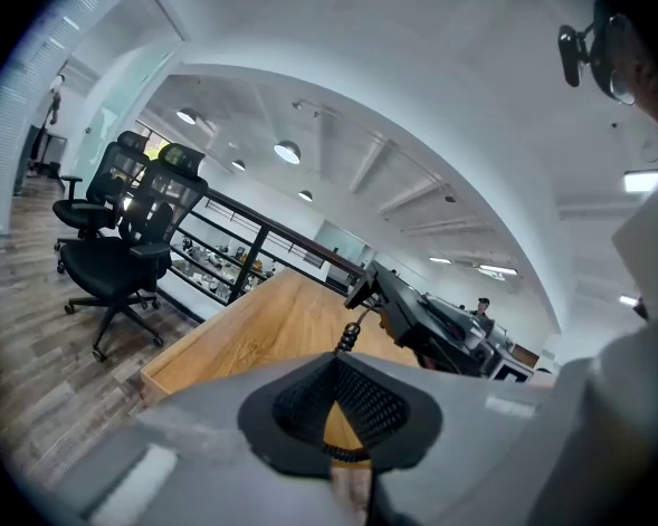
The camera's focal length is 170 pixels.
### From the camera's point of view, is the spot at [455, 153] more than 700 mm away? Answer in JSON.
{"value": true}

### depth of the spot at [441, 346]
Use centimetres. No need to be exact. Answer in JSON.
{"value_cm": 16}

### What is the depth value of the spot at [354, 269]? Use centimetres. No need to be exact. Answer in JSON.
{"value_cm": 125}

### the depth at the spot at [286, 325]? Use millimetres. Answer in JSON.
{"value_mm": 431}

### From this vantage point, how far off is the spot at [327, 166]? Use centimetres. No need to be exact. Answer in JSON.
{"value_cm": 542}

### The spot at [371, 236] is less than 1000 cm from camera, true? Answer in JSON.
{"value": true}

